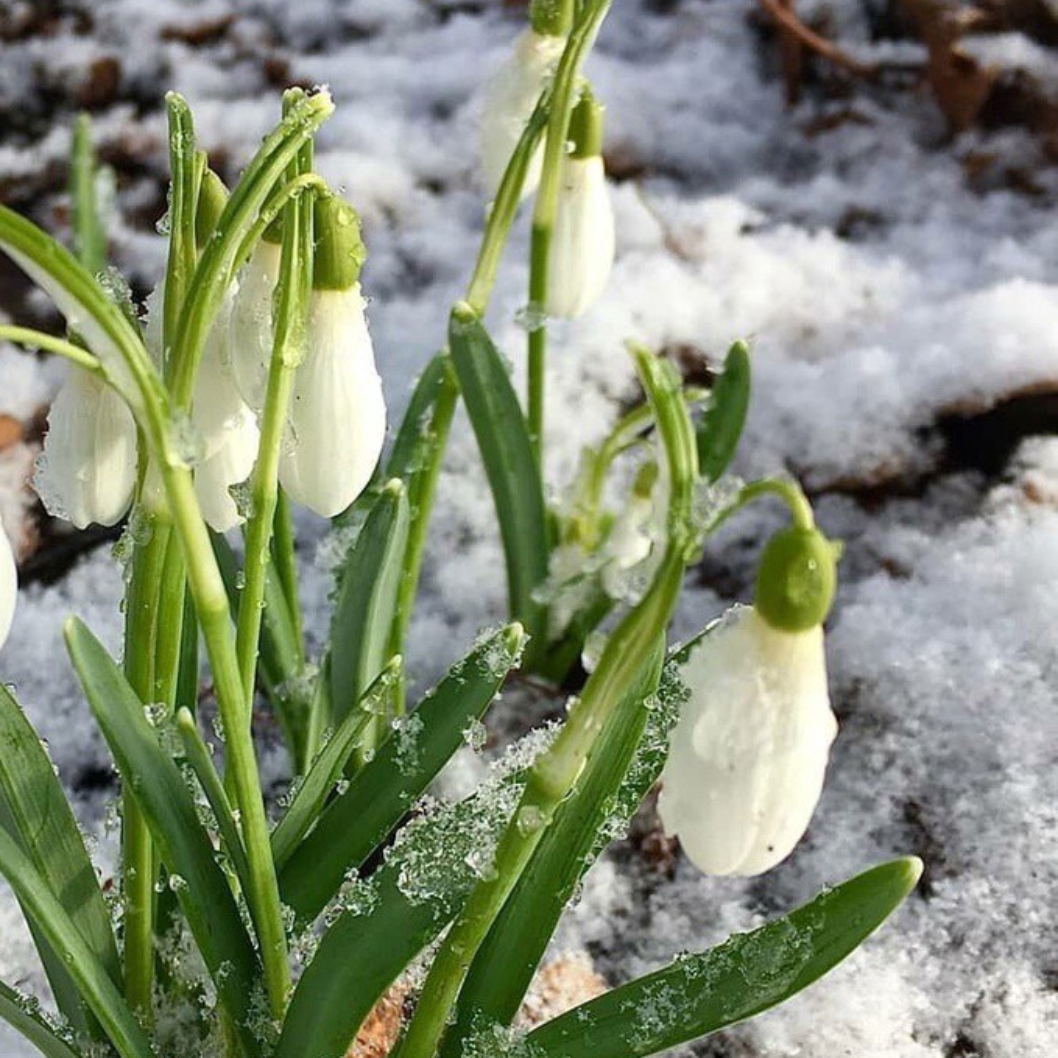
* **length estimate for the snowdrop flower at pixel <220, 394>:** 1.2 inches.
